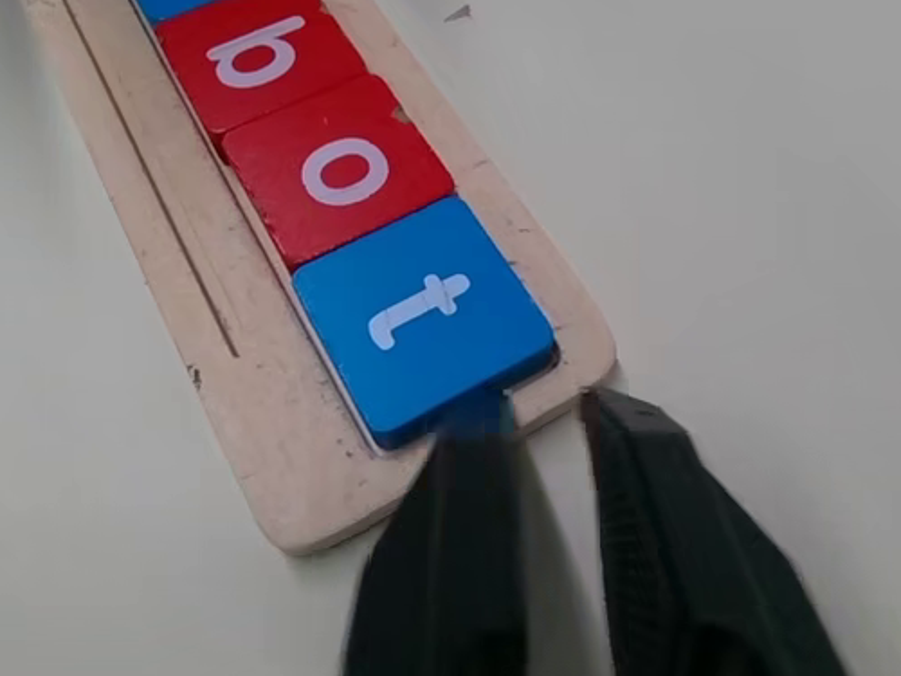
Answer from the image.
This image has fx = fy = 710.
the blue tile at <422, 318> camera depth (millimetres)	110
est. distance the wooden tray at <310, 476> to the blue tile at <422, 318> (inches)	1.1
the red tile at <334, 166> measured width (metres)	0.030
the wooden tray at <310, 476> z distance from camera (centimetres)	10.4
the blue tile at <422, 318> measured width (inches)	1.2
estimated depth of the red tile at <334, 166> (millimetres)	121
